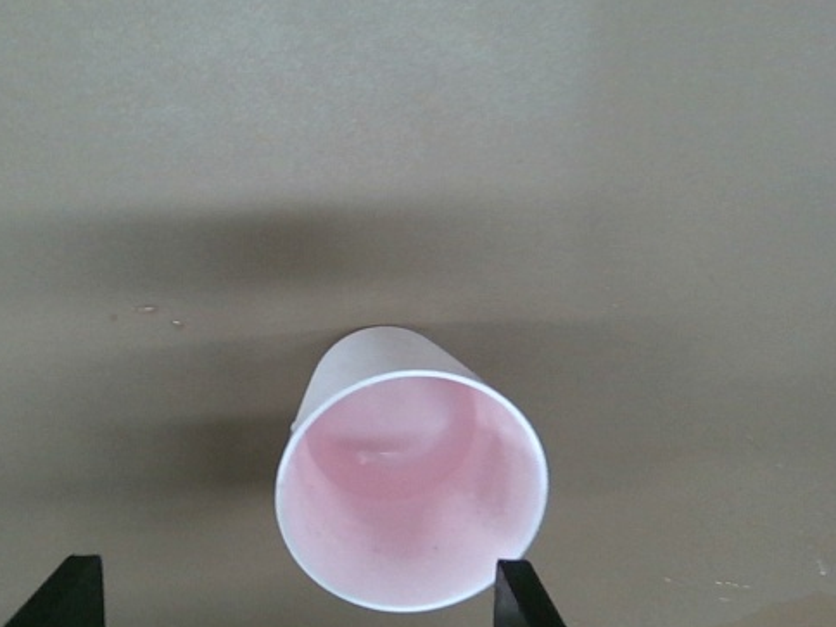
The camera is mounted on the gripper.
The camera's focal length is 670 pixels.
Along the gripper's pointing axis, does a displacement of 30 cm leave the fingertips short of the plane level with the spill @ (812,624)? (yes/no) no
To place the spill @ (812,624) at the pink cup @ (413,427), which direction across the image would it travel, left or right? left
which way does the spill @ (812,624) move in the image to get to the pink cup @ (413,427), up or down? up
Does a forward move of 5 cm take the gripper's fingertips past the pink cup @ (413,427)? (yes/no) no
